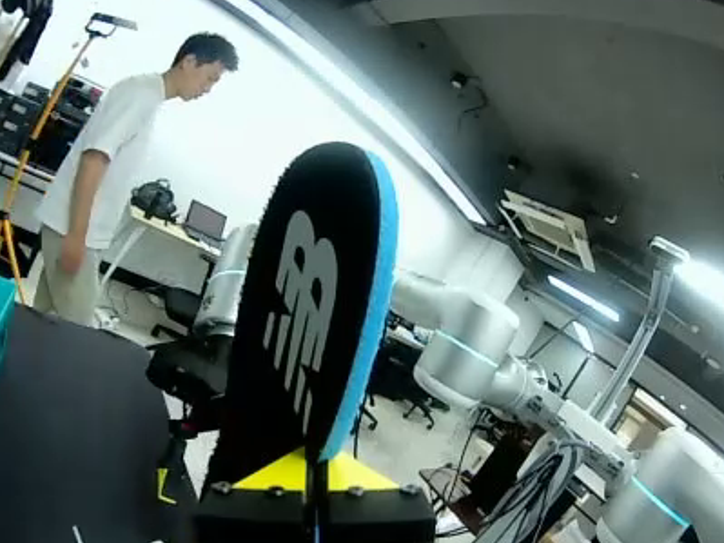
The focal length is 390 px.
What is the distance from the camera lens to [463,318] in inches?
22.42

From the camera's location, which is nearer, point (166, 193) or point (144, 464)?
point (144, 464)

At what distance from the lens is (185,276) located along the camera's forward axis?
3411 mm

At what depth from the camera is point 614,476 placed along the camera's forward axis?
23.72 inches

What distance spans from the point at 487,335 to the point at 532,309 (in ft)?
22.39

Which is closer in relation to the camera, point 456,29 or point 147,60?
point 147,60

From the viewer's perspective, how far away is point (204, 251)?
2.66 m

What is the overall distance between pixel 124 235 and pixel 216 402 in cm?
319.1

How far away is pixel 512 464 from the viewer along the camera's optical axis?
1.16m

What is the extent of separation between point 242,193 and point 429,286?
314.3cm

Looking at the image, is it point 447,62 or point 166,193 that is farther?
point 447,62

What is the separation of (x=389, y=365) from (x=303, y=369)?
3.15m

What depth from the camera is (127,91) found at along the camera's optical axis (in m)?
1.01

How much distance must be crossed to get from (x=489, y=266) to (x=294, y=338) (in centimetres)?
629.5

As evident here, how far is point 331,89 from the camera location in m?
3.60

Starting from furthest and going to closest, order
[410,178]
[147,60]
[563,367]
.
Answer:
[563,367]
[410,178]
[147,60]

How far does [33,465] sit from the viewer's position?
1.156ft

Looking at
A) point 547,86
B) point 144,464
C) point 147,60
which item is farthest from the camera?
point 547,86

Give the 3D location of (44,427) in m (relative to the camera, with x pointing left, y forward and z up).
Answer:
(0.524, 0.432, -0.249)

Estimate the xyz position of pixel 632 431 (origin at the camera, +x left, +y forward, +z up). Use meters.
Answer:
(-4.454, 4.605, -2.334)

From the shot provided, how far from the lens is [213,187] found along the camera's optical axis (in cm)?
325.8

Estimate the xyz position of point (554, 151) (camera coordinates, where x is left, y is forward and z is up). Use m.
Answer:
(-2.301, 3.987, 1.453)

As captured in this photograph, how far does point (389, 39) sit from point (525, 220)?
2.74 metres
